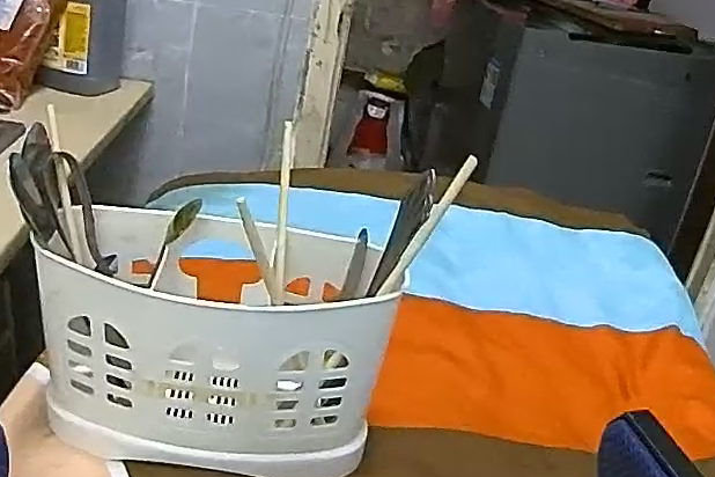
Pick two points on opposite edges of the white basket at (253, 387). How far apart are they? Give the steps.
True span: about 17.5 cm
Edge pixels: (44, 321), (379, 368)
Apparent span = sqrt((379 - 44)^2 + (368 - 321)^2) = 338 px
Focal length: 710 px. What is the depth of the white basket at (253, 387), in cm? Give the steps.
Depth = focal length * true span / apparent span = 710 * 17.5 / 338 = 36.8 cm
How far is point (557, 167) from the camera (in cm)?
138.9
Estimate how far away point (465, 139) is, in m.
1.549
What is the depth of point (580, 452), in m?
0.428
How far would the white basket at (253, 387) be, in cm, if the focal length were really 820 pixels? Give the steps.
Depth = focal length * true span / apparent span = 820 * 17.5 / 338 = 42.5 cm
